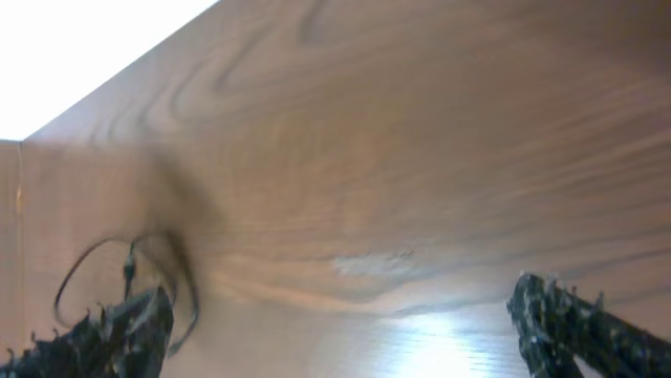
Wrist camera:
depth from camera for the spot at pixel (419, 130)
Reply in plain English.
It's 252 mm away.

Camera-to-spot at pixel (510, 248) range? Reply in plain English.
It's 216 mm away.

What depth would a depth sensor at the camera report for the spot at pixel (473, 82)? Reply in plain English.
That's 229 mm.

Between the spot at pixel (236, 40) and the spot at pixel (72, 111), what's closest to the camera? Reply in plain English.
It looks like the spot at pixel (236, 40) is nearer.

